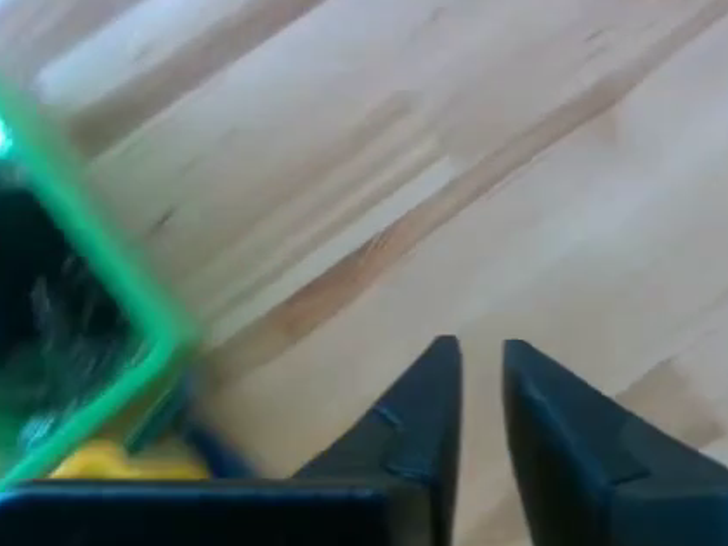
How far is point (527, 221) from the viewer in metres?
0.199

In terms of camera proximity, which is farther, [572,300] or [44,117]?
[44,117]

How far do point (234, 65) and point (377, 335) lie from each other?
0.117m

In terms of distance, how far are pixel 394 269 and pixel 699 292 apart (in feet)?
0.358

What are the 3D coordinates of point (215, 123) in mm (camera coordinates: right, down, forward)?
(-56, -57, 220)

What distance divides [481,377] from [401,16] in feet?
0.454

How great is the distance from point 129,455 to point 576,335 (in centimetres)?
14.6

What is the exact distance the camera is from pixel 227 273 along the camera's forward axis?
214 mm

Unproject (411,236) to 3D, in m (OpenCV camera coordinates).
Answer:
(0.018, -0.013, 0.205)

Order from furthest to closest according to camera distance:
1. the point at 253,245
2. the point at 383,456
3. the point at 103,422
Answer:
1. the point at 253,245
2. the point at 103,422
3. the point at 383,456

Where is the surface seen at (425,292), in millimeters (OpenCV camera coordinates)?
(23, 7, 202)

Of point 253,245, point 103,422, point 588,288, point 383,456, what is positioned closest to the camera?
point 383,456

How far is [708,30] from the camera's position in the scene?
0.194 meters

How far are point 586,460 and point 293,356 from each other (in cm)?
15.6

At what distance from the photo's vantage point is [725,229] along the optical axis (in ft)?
0.615

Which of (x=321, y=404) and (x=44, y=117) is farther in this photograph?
(x=44, y=117)

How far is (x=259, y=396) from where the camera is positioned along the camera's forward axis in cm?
20.8

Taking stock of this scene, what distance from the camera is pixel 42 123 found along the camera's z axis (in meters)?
0.230

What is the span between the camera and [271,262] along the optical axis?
0.695 ft

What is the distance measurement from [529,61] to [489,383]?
120mm

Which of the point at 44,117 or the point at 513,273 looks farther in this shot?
the point at 44,117

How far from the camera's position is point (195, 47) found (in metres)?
0.224

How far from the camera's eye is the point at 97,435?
16.2 centimetres
